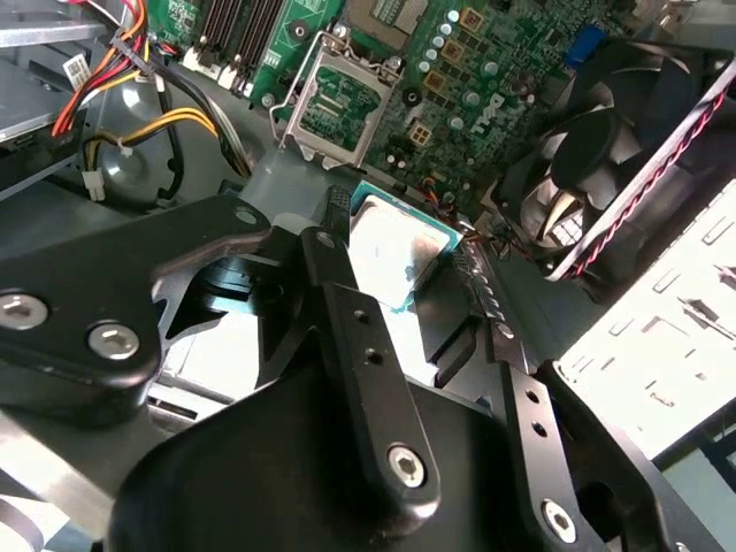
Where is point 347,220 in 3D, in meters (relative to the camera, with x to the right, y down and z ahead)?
(-0.005, -0.015, 0.129)

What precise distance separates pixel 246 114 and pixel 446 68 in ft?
0.415

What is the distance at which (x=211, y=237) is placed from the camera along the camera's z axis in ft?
0.307

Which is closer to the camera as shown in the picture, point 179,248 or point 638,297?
point 179,248

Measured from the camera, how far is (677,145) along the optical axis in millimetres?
144

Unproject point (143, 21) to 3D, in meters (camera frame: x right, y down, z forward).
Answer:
(-0.116, -0.131, 0.233)

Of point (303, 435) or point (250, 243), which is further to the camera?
point (250, 243)

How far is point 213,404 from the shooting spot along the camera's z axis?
20.0 centimetres

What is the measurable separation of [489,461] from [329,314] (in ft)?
0.129

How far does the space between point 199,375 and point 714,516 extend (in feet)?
6.648

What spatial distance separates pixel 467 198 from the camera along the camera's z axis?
1.006ft

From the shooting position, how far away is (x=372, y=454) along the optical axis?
62mm

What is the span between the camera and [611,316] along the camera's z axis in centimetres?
16.8

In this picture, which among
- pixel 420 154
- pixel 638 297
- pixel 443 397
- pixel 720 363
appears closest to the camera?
pixel 443 397

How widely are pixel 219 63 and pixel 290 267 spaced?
203 millimetres

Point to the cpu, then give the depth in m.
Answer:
(397, 247), 0.147 m

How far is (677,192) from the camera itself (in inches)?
6.20

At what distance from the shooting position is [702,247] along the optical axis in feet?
0.503
